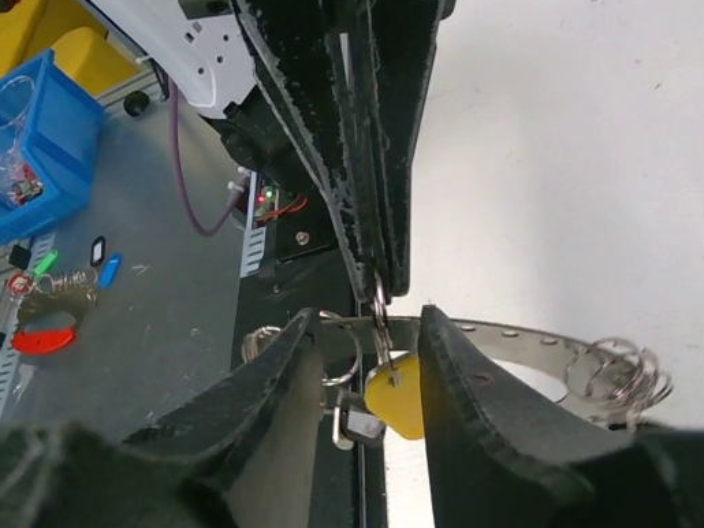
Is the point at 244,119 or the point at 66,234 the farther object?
the point at 66,234

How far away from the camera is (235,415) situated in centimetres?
8.3

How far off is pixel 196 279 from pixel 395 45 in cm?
56.2

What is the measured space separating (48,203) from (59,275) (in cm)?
9.9

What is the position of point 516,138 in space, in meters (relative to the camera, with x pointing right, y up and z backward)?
(0.149, 0.114, -0.527)

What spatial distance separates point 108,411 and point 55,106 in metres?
0.457

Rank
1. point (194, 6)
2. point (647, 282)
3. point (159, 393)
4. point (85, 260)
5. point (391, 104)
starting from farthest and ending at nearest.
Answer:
point (85, 260), point (159, 393), point (647, 282), point (194, 6), point (391, 104)

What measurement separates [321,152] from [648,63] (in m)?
0.470

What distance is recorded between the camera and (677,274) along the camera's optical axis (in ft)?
1.331

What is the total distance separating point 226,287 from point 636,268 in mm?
393

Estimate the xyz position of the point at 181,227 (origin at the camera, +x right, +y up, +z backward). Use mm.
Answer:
(-202, 43, -706)

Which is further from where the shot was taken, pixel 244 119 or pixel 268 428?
pixel 244 119

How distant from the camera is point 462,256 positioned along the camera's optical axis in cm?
49.8

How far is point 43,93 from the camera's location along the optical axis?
816mm

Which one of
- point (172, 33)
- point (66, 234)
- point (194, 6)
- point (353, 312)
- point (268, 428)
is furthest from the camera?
point (66, 234)

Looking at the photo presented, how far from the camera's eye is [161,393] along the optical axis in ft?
1.960

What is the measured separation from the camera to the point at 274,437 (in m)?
0.074

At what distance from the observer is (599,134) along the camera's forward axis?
1.598 ft

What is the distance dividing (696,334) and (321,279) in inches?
12.37

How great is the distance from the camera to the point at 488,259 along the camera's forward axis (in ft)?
1.589

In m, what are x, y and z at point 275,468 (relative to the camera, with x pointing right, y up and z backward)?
(-0.009, -0.025, -0.074)

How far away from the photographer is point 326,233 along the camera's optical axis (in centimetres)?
58.0
